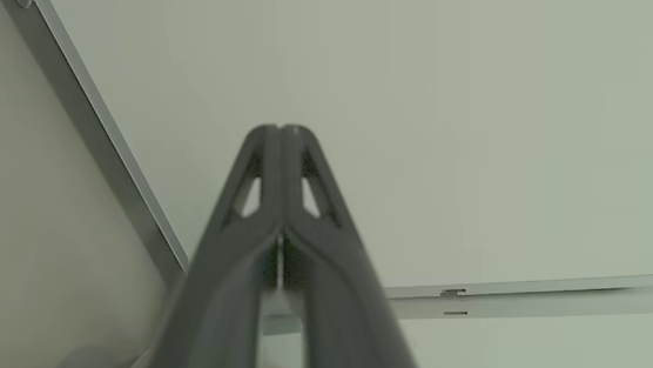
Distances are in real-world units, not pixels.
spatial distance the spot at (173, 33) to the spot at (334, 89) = 20.4 cm
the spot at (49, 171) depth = 73.3 cm
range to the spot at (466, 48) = 63.3 cm
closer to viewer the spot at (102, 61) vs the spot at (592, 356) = the spot at (102, 61)
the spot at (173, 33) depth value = 64.8 cm
